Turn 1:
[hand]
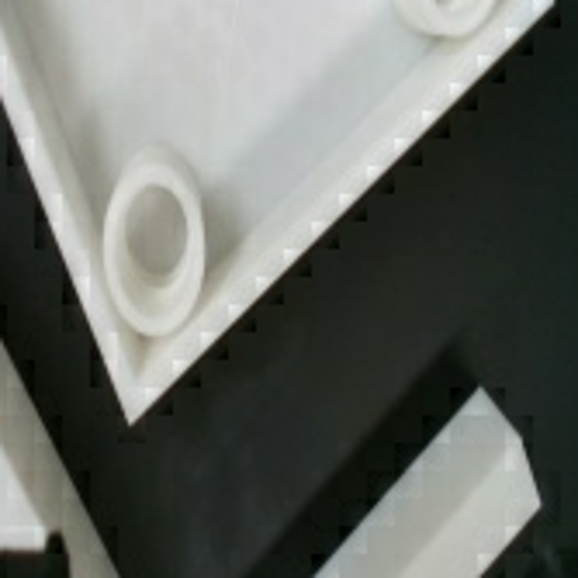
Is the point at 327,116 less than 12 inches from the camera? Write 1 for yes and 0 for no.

1

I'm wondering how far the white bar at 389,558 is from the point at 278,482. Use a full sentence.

The Euclidean distance from the point at 278,482 to the white bar at 389,558 measures 1.9 inches.

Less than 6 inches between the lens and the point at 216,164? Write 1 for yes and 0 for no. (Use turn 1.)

0

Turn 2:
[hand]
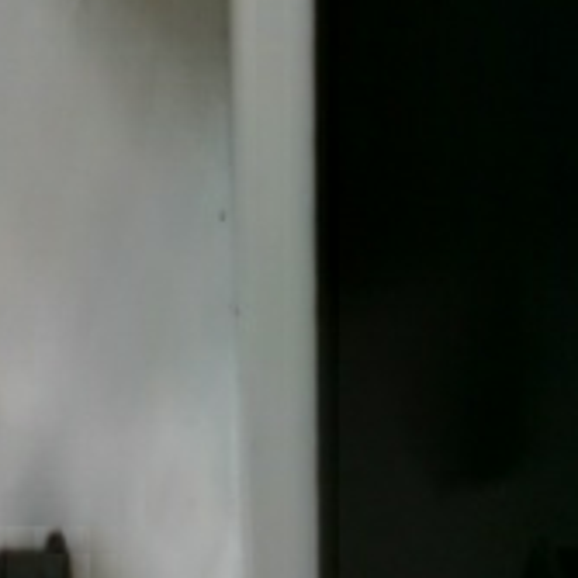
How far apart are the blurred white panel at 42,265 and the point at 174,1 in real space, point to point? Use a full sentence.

The actual distance between the blurred white panel at 42,265 and the point at 174,1 is close to 1.1 inches.

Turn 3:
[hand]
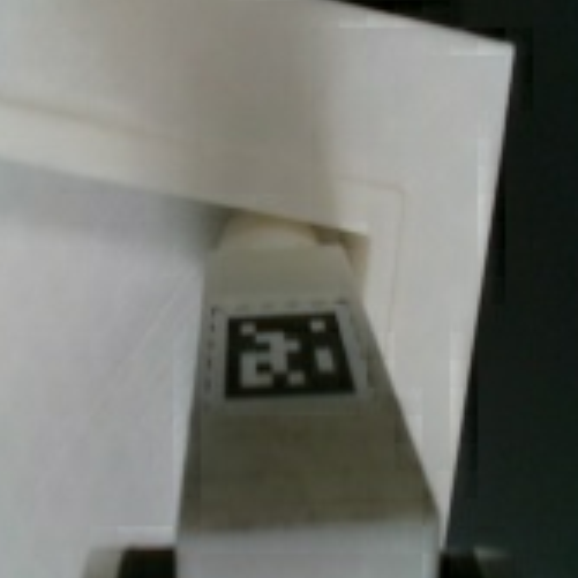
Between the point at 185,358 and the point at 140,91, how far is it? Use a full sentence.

The distance from the point at 140,91 to the point at 185,358 is 2.0 inches.

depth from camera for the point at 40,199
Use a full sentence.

The camera is separated from the point at 40,199 by 5.5 inches.

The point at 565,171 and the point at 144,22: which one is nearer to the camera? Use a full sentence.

Checking the point at 565,171 against the point at 144,22, the one with less depth is the point at 144,22.

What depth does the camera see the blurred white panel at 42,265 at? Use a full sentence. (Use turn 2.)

The range from the camera to the blurred white panel at 42,265 is 3.0 inches.

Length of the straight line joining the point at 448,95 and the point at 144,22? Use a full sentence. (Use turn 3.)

The point at 448,95 and the point at 144,22 sit about 2.6 inches from each other.

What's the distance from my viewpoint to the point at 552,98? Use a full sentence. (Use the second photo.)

Judging by eye, the point at 552,98 is 3.0 inches from the camera.

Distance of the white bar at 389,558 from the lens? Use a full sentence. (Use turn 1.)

The white bar at 389,558 lies at roughly 8.6 inches from the camera.

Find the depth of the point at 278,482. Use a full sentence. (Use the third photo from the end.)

The z-distance from the camera to the point at 278,482 is 8.9 inches.

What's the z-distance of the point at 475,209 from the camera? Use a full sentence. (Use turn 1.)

Looking through the camera, the point at 475,209 is about 8.8 inches away.

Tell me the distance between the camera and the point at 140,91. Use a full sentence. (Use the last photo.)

Seen from the camera, the point at 140,91 lies at a depth of 4.5 inches.

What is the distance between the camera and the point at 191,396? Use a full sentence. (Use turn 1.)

The camera sees the point at 191,396 at a depth of 8.4 inches.

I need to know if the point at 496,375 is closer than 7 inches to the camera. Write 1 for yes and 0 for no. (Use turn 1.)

0

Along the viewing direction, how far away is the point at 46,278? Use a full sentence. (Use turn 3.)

The point at 46,278 is at a depth of 5.7 inches.

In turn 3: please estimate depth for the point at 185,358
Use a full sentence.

Seen from the camera, the point at 185,358 lies at a depth of 6.0 inches.

